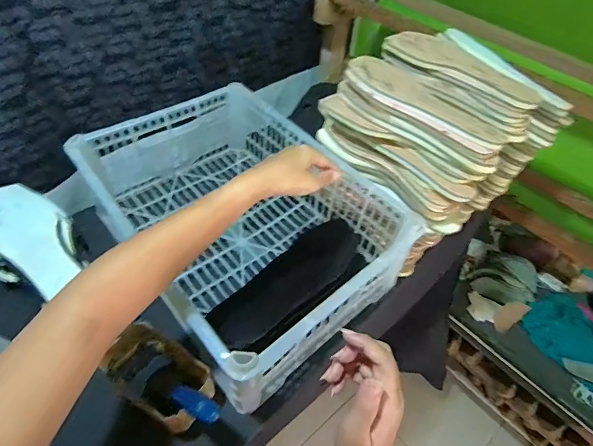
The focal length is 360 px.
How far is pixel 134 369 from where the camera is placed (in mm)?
462

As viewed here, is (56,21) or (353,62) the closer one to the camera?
(353,62)

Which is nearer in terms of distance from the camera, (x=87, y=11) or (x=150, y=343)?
(x=150, y=343)

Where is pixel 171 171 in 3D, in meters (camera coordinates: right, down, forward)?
(-0.238, -0.097, 0.686)

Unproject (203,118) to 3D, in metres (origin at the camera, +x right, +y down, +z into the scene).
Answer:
(-0.170, -0.190, 0.658)

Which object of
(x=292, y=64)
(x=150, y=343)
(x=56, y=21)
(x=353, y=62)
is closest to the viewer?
(x=150, y=343)

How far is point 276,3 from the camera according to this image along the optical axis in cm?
87.9

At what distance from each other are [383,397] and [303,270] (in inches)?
9.94

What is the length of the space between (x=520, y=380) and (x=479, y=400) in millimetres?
442

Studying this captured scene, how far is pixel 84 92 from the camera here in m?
0.682

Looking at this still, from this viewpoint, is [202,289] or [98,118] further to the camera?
[98,118]

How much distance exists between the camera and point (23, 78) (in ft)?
1.950

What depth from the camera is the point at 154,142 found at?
61.7 cm

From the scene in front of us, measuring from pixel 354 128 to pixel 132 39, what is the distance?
0.476 metres

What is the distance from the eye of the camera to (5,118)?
60.0 cm

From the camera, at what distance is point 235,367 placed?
1.124 feet

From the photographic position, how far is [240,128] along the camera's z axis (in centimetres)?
74.6

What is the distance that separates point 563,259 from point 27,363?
1.213 metres

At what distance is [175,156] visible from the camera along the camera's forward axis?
671 mm

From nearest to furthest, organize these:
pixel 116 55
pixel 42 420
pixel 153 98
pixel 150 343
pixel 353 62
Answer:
pixel 42 420
pixel 150 343
pixel 353 62
pixel 116 55
pixel 153 98

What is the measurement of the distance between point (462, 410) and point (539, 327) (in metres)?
0.535

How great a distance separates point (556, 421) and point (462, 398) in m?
0.340

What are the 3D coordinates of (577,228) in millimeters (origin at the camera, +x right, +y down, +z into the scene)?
(832, 15, 1069)
